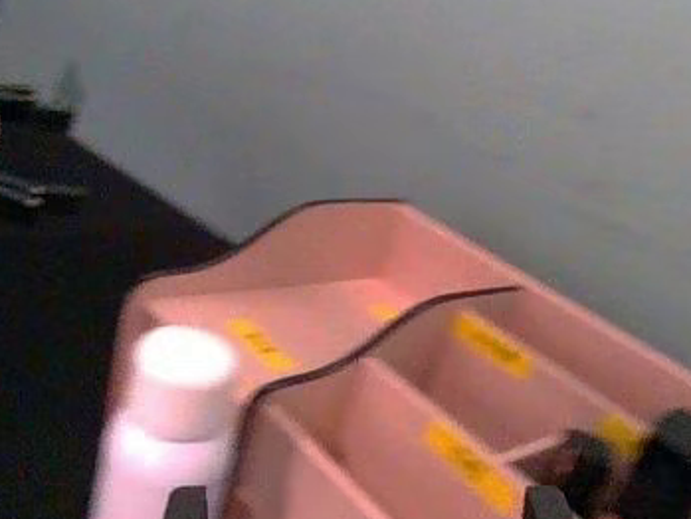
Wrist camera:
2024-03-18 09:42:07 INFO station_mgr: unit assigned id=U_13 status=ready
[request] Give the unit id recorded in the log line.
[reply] U_13
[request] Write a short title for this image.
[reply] Pink compartment organizer and white-capped bottle
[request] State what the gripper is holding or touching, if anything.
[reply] Nothing that can be clearly seen
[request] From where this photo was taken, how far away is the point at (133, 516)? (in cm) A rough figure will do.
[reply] 26 centimeters.
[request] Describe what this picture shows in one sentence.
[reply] A pink organizer with several compartments and yellow labels sits on a dark surface against a grey wall, with a white-capped bottle at the lower left.
